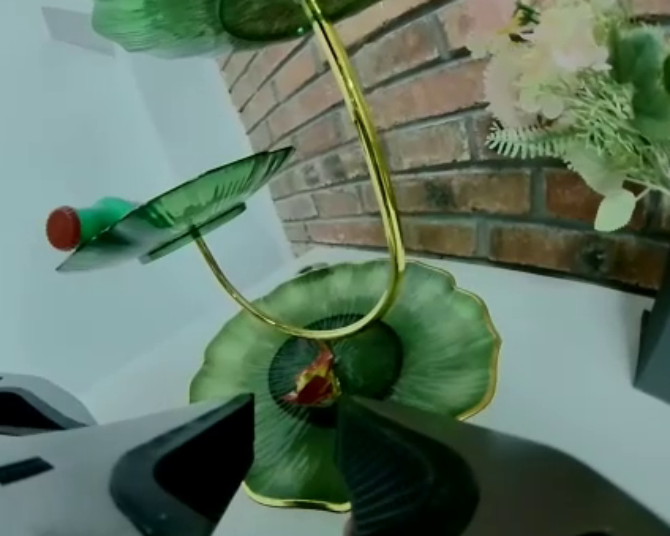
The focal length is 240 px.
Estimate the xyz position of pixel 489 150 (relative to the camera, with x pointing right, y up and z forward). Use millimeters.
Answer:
(167, 124, 228)

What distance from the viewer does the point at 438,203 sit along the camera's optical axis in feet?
0.988

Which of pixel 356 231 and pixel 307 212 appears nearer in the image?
pixel 356 231

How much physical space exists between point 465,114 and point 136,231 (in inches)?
12.10

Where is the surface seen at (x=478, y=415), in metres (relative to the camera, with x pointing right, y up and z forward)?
(0.103, -0.099, 0.141)

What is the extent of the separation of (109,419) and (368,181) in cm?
50.2

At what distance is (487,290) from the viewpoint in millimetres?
252

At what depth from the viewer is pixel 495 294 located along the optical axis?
24.0 cm

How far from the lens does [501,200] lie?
0.797ft

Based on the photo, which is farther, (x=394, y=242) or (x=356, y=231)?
(x=356, y=231)

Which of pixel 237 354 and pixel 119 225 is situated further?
pixel 237 354

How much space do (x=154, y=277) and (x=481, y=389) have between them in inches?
25.28

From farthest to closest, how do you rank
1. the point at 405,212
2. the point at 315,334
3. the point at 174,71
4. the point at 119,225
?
the point at 174,71 > the point at 405,212 > the point at 315,334 > the point at 119,225

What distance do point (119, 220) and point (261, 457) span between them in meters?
0.152

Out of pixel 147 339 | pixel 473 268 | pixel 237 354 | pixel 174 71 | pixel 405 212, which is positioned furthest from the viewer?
pixel 147 339

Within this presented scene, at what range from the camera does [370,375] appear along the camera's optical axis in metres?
0.180

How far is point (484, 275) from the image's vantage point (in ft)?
0.903

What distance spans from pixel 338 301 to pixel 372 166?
19.0cm

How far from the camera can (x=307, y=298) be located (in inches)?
11.19

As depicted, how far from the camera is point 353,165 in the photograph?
0.365 m

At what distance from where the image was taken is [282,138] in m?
0.443

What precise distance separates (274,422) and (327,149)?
39.0 centimetres

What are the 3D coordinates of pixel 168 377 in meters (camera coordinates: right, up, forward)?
(-0.220, -0.147, 0.254)
